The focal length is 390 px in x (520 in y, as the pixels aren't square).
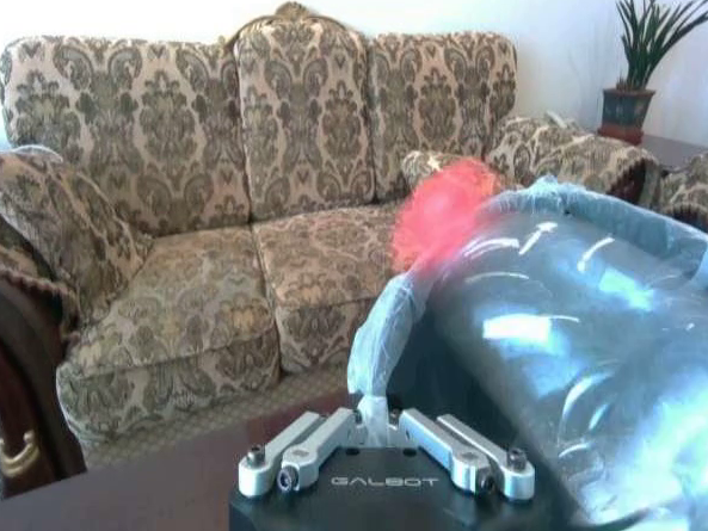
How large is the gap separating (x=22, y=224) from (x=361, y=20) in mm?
1473

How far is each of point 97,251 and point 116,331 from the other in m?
0.201

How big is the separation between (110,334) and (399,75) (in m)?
1.305

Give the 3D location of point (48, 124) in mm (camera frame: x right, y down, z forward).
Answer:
(-1016, -350, 1281)

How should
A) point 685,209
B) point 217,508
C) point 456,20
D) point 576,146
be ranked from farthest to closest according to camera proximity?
point 456,20 > point 576,146 > point 685,209 > point 217,508

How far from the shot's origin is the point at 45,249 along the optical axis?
968mm

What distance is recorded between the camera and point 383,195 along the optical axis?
1.731 m

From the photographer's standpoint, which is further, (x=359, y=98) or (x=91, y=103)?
(x=359, y=98)

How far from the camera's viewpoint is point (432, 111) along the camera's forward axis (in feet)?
5.668

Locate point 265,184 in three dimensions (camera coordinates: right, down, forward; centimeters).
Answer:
(-35.4, -24.4, 155.3)

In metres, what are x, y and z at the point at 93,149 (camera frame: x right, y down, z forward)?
(-0.900, -0.300, 1.332)

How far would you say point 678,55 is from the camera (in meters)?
2.633

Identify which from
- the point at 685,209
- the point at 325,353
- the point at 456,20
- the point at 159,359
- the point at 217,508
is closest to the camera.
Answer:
the point at 217,508

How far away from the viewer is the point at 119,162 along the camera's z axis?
53.69 inches

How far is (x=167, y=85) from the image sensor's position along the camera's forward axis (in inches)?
55.03

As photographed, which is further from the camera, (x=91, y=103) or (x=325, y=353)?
(x=91, y=103)

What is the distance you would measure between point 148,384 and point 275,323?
334 mm

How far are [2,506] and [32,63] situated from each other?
3.796ft

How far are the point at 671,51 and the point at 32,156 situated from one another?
3.487m

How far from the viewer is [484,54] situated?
5.858 ft

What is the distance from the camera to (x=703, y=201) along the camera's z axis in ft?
4.107

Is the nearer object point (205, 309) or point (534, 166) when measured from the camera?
point (205, 309)

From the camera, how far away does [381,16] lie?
73.81 inches
